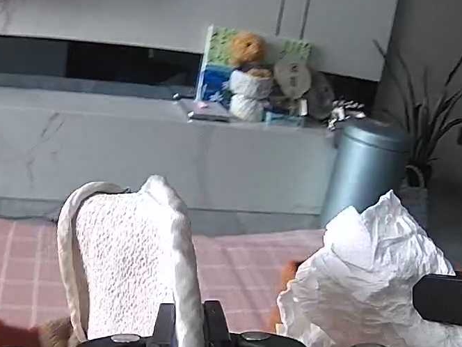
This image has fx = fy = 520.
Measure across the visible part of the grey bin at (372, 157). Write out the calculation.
True size ≈ 23.6 cm
Edges: (333, 169), (401, 182)
Apparent size = √((401 − 333)² + (182 − 169)²) = 69 px
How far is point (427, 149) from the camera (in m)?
1.962
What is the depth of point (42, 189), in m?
1.637
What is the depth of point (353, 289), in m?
0.207
